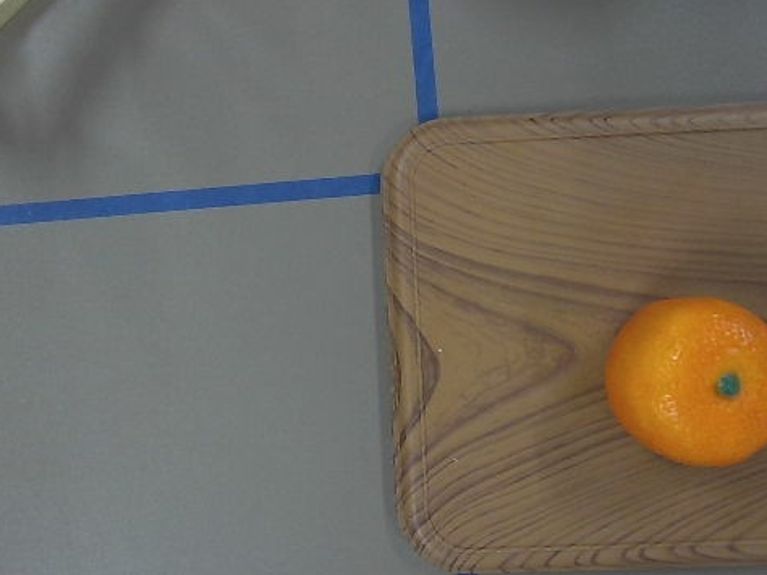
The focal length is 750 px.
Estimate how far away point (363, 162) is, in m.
0.374
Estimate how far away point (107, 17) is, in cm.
38.3
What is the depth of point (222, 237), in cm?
37.5
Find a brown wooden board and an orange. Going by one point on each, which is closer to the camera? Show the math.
Brown wooden board: pixel (538, 227), depth ≈ 35.8 cm
Orange: pixel (699, 378), depth ≈ 30.3 cm
Comparison: 30.3 < 35.8
Answer: orange
